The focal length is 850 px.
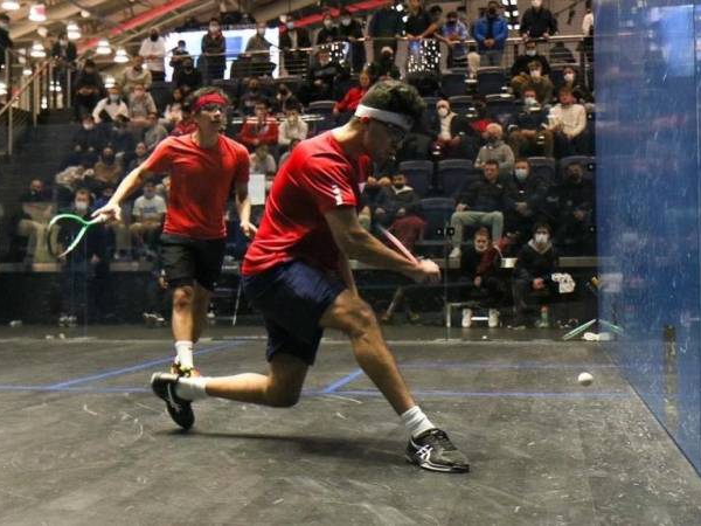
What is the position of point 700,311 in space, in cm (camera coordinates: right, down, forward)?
(89, 12, 214)

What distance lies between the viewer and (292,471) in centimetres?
230

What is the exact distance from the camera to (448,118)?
8201 mm

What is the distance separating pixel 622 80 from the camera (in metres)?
3.96

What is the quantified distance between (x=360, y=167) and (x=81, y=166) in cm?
668

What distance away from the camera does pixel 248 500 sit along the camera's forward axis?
201 cm

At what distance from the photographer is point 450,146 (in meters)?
7.78

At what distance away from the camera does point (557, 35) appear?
10760 millimetres

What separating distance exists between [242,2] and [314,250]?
18.3m

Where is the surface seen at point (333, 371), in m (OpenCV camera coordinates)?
(-0.09, 0.60, 4.69)

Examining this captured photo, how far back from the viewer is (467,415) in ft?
10.4

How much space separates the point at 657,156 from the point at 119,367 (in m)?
3.35

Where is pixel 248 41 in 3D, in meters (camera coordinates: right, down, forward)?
(-1.47, -3.20, 12.24)

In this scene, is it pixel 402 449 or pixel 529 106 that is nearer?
pixel 402 449

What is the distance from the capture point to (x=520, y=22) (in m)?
12.2

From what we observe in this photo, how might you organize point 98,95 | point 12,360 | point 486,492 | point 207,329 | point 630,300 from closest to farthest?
point 486,492 < point 630,300 < point 12,360 < point 207,329 < point 98,95

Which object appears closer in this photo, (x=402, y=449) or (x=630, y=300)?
(x=402, y=449)

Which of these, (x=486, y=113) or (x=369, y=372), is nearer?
(x=369, y=372)

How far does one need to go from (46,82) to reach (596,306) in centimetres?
909

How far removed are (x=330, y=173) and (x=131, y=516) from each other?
3.42 ft

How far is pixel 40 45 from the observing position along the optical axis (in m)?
17.2

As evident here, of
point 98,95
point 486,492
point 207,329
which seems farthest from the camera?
point 98,95

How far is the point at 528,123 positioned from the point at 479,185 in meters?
1.01
